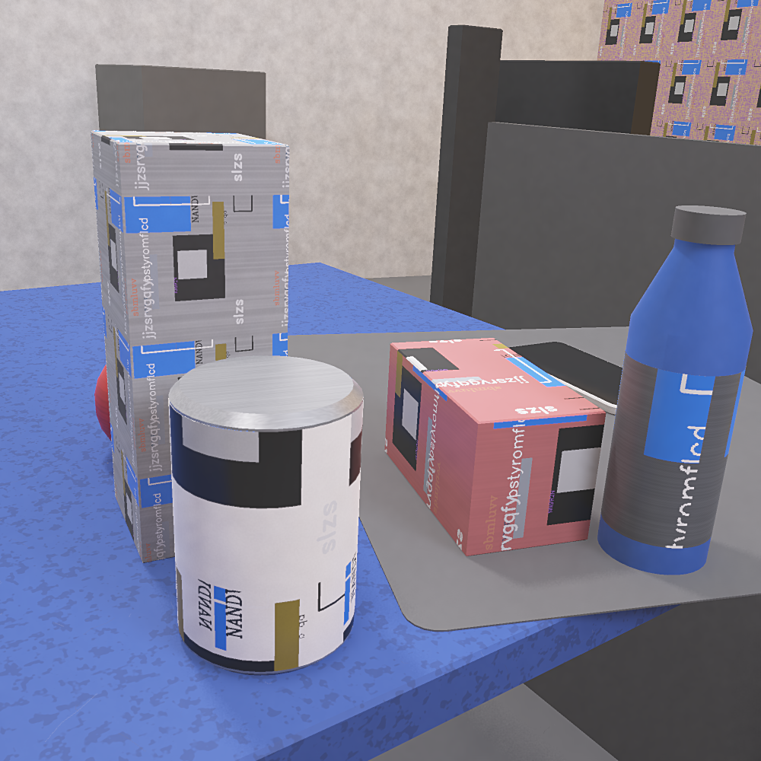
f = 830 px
Ignore everything else; how wide is the can, in centimetres? A rough figure will do. Answer in a sentence. Width-wise, the can comes in at 7cm.
Let me know whether the bottle exceeds 4cm in width. Return a boolean. True
Okay, and how long is the can, in centimetres? A rough figure will do. Answer in a sentence. The overall length of the can works out to 13cm.
Can you tell how far the bottle is from the camera, in centimetres? A rough figure will do. Answer in a sentence. The camera sees the bottle at a depth of 38cm.
Tell me the distance from the viewpoint to the box seen at (492, 444). Report lengths in centimetres. A rough figure will do. Answer in a sentence. The depth of the box seen at (492, 444) is 39cm.
